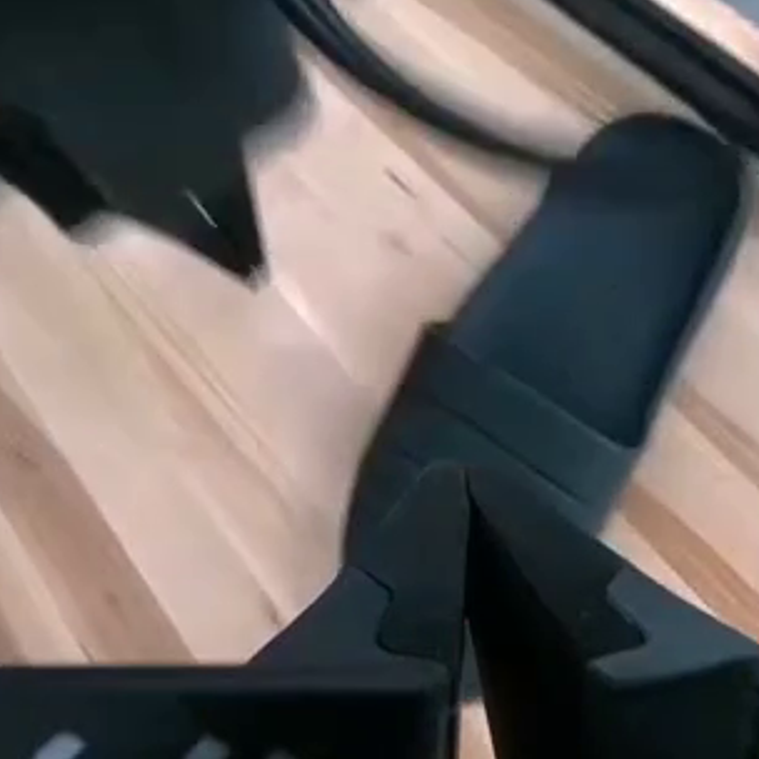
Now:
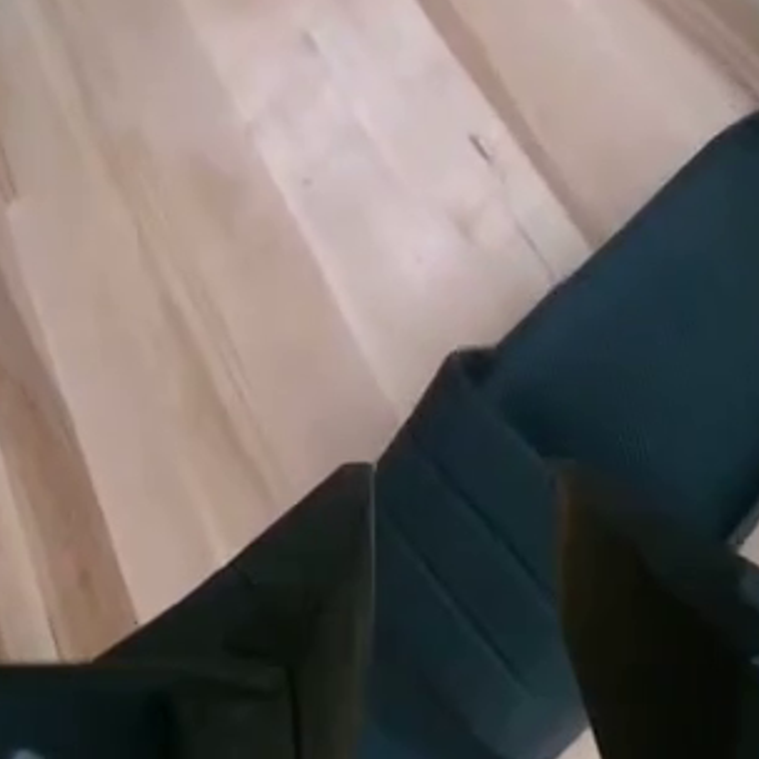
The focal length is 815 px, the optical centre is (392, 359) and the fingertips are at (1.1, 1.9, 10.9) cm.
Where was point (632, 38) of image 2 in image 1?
[499, 86]
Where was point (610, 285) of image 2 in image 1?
[523, 264]
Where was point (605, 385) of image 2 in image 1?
[539, 326]
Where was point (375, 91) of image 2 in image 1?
[306, 150]
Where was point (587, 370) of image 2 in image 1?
[525, 318]
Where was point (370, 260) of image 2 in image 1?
[324, 276]
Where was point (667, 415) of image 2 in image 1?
[587, 340]
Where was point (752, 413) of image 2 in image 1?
[644, 327]
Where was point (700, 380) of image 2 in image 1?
[604, 312]
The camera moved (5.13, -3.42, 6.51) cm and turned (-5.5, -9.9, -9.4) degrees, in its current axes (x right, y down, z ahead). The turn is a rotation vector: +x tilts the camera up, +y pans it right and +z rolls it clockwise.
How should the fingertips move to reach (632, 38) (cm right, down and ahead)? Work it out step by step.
In image 1: (499, 86)
Lens distortion: small
Without the rotation = (499, 86) rotated by (5.5, 9.9, 9.4) degrees = (708, 17)
Disparity in x = 708 − 632 = 76 px
Pixels from centre = 708 − 392 = 316 px
Depth = (focal length × move right − pixels from centre × move ahead) / disparity = (815 × 5.13 − 316 × 6.51) / 76 = (4180.95 − 2057.16) / 76 = 2123.79 / 76 = 27.9 cm
Right of the camera = (x − centre x) × depth / focal length = (632 − 392) × 27.9 / 815 = 8.2 cm
Down from the camera = (y − centre y) × depth / focal length = (38 − 359) × 27.9 / 815 = -11.0 cm
From the fingertips = (right, down, depth) − fingertips = (8.2, -11.0, 27.9) − (1.1, 1.9, 10.9) = (7.1, -12.9, 17.0) cm
Is that point where the fingertips would close? no
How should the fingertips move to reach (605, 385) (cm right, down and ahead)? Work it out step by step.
In image 1: (539, 326)
Lens distortion: small
Without the rotation = (539, 326) rotated by (5.5, 9.9, 9.4) degrees = (702, 282)
Disparity in y = 282 − 385 = -103 px
Pixels from centre = 282 − 359 = -77 px
Depth = (focal length × move down − pixels from centre × move ahead) / disparity = (815 × (-3.42) − (-77) × 6.51) / (-103) = (-2787.3 − (-501.27)) / (-103) = -2286.03 / (-103) = 22.2 cm
Right of the camera = (x − centre x) × depth / focal length = (605 − 392) × 22.2 / 815 = 5.8 cm
Down from the camera = (y − centre y) × depth / focal length = (385 − 359) × 22.2 / 815 = 0.7 cm
From the fingertips = (right, down, depth) − fingertips = (5.8, 0.7, 22.2) − (1.1, 1.9, 10.9) = (4.7, -1.2, 11.3) cm
Is that point where the fingertips would close? no
